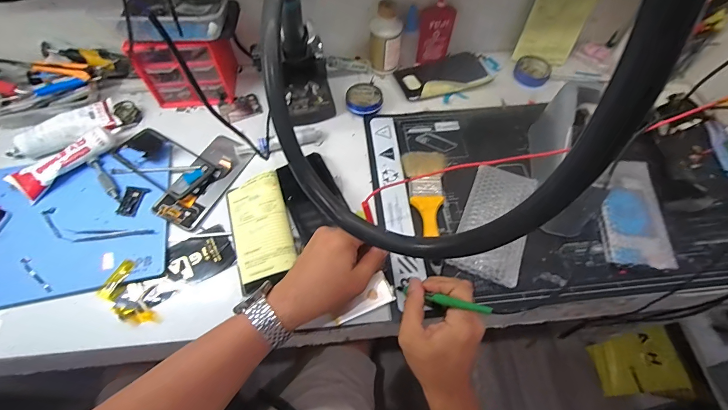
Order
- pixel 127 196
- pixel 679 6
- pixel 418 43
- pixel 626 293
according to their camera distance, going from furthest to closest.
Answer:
pixel 418 43, pixel 127 196, pixel 626 293, pixel 679 6

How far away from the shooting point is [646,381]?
3.390ft

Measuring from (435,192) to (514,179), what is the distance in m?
0.117

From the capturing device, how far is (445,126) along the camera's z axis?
60.1cm

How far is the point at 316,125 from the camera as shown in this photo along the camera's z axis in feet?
1.926

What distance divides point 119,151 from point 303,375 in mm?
469

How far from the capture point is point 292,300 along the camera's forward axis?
1.204 ft

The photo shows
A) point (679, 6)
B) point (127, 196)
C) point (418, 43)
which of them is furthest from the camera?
point (418, 43)

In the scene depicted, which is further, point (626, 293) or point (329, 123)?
point (329, 123)

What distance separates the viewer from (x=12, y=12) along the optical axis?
53.8cm

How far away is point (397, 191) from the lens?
537 millimetres

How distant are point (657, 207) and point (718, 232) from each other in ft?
0.295

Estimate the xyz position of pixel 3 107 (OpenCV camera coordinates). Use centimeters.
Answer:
(-61.3, -16.5, 61.2)

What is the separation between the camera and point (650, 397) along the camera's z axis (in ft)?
3.373

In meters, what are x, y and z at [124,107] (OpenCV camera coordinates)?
(-0.397, -0.161, 0.596)

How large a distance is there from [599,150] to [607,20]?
27.30 inches

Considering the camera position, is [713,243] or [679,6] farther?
[713,243]

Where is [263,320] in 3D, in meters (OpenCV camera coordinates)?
(-0.102, 0.116, 0.362)

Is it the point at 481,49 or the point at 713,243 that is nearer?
the point at 713,243

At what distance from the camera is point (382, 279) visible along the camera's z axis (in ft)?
1.556

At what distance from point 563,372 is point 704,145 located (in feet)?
2.679

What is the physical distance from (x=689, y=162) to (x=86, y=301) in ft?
2.931

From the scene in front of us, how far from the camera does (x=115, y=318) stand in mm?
458
